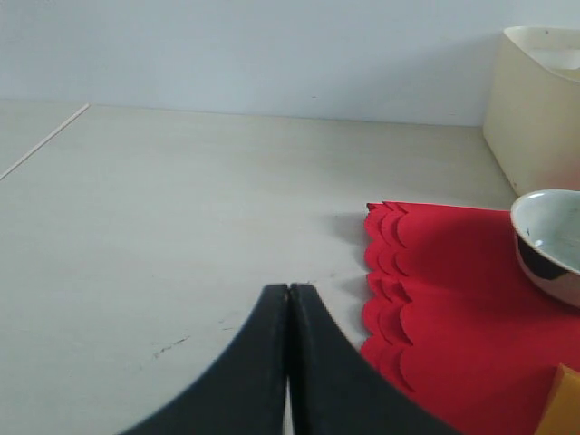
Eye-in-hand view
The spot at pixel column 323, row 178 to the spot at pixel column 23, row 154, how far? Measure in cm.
I get 37 centimetres.
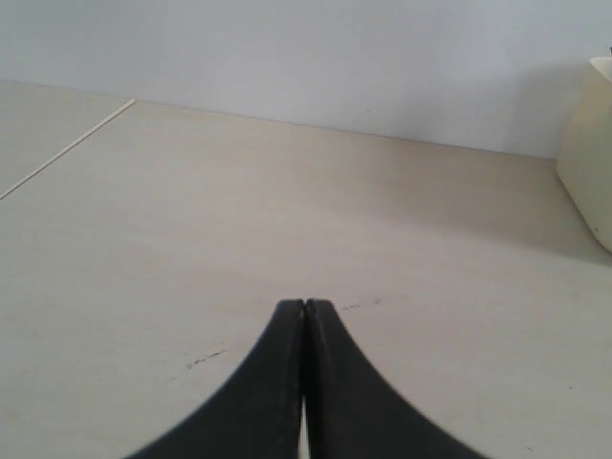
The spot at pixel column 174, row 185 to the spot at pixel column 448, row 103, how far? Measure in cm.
I get 38 centimetres.
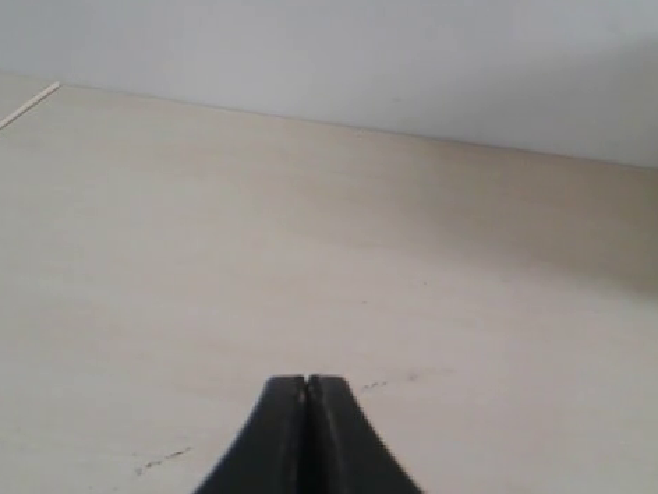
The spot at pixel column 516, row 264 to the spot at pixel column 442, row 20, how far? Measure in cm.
I get 25 centimetres.
